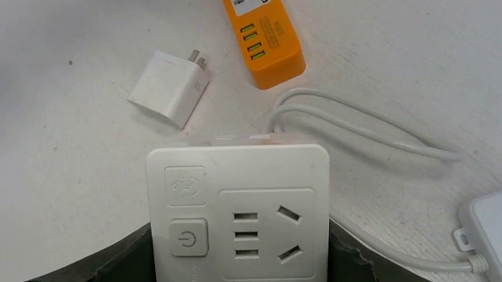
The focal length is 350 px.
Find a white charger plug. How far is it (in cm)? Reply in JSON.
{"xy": [171, 86], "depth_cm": 31.0}
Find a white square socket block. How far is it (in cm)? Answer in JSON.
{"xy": [238, 226], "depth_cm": 11.2}
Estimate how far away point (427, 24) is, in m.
0.294
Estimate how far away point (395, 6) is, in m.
0.306
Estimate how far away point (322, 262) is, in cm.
11.5
